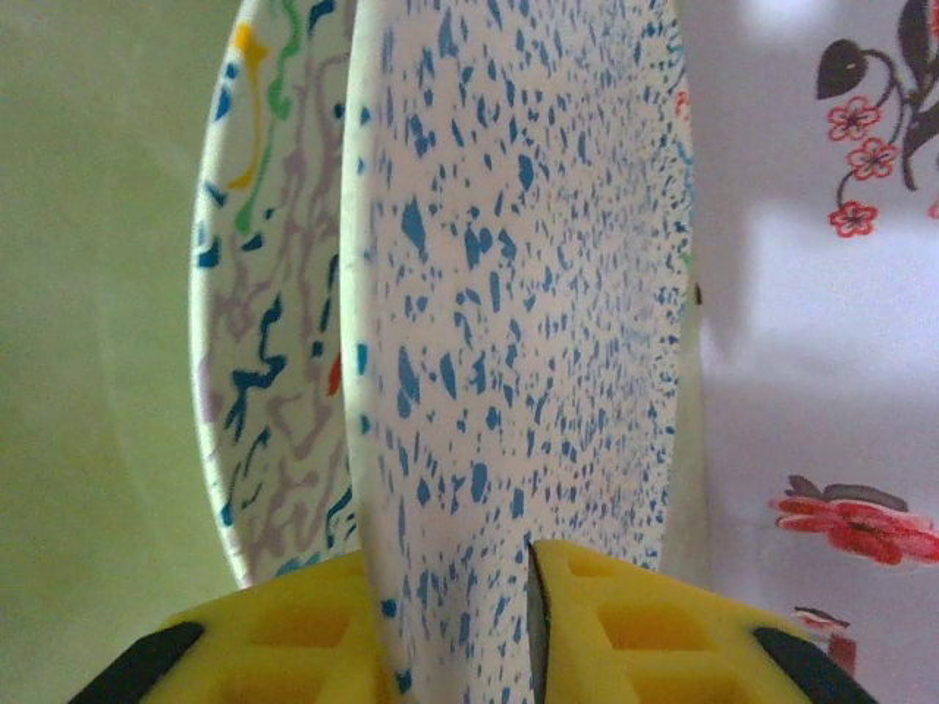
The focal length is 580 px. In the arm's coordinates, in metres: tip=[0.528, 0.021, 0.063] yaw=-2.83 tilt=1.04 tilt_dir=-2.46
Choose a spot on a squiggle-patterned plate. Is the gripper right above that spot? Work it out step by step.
Squiggle-patterned plate: at (266, 275)
Where the gripper would land: (329, 482)
Offset right in the image ~ -0.016 m
Offset up in the image ~ 0.042 m
Image right, in the arm's axes = (cos(yaw), sin(yaw)) = (cos(-2.83), sin(-2.83)) = (-0.952, -0.307)
Image up, in the arm's axes = (-sin(yaw), cos(yaw)) = (0.307, -0.952)
Move = offset right * image right + offset up * image up = -0.016 * (-0.952, -0.307) + 0.042 * (0.307, -0.952) = (0.028, -0.035) m
New position = tip + move = (0.528, 0.021) + (0.028, -0.035) = (0.556, -0.014) m
Distance to move = sqrt(0.028**2 + (-0.035)**2) = 0.045 m
Lined up (within 0.02 m)? 0.045 >= 0.02, so no
